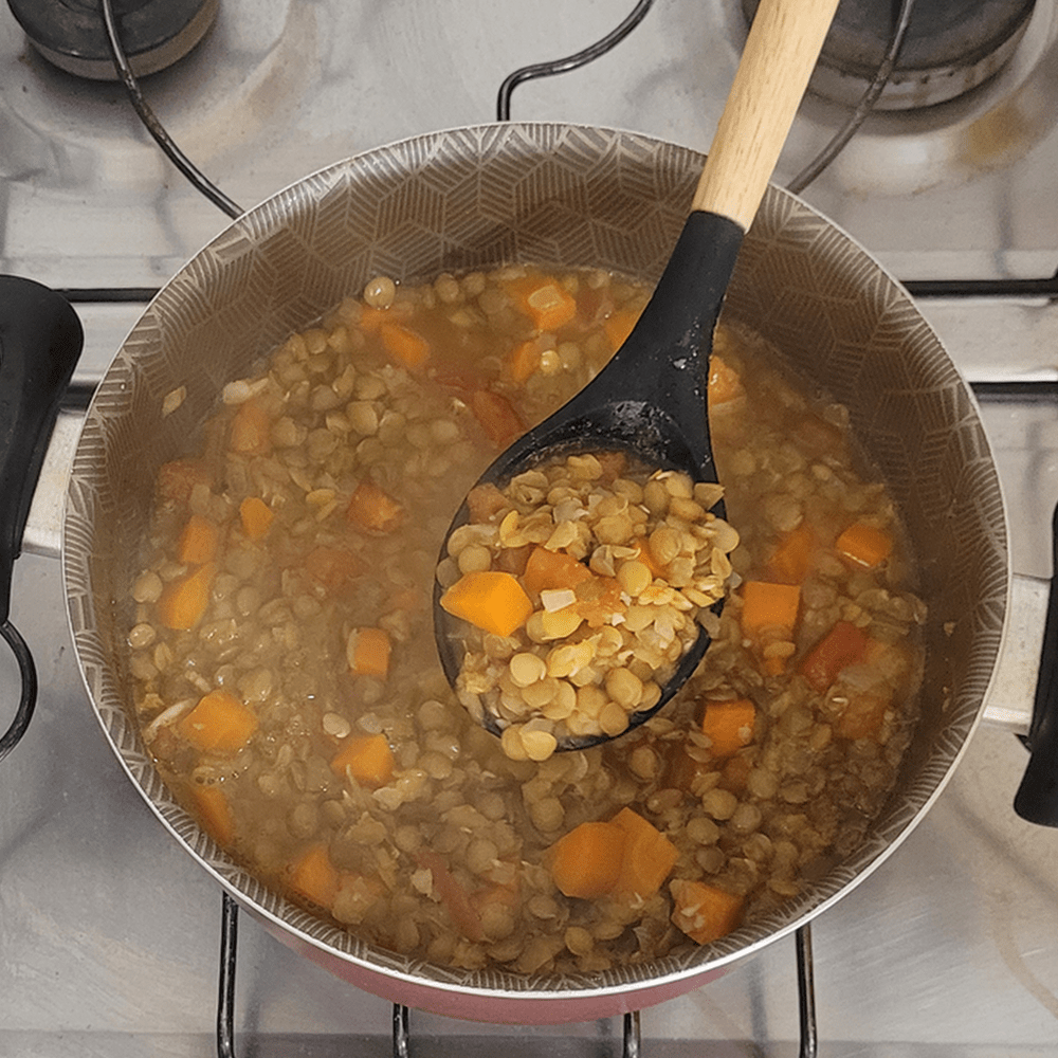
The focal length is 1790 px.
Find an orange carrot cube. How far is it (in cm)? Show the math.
Location: (489, 601)
Endpoints: (445, 591), (531, 610)
Size in pixels = sqrt((531 - 445)**2 + (610 - 591)**2) = 88 px
Actual size ~ 1.9 cm
Distance = focal length * actual size / size in pixels = 1790 * 1.9 / 88 = 38.6 cm
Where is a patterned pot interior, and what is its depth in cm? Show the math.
Location: (546, 225)
Endpoints: (108, 378), (997, 498)
Size in pixels = sqrt((997 - 108)**2 + (498 - 378)**2) = 897 px
Actual size ~ 21.0 cm
Distance = focal length * actual size / size in pixels = 1790 * 21.0 / 897 = 41.9 cm
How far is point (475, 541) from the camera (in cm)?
39.4
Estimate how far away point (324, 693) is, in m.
0.414
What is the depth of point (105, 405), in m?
0.394
